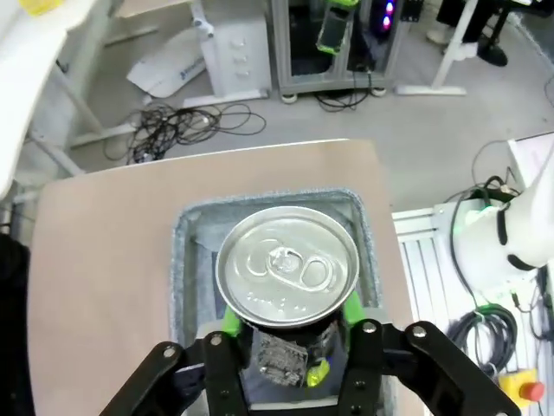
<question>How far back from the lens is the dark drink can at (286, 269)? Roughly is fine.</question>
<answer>0.1 m</answer>
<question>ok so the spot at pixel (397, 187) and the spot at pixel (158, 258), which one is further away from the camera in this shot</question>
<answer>the spot at pixel (397, 187)</answer>
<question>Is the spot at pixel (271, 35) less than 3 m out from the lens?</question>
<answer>yes</answer>
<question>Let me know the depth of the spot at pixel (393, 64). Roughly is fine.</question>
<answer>1.4 m</answer>
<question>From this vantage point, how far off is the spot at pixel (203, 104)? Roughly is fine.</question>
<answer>1.6 m</answer>
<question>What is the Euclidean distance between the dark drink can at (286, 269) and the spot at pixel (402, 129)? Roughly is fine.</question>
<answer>1.6 m</answer>
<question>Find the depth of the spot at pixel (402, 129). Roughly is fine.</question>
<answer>1.5 m</answer>
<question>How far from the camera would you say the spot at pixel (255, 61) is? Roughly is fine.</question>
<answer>1.4 m</answer>
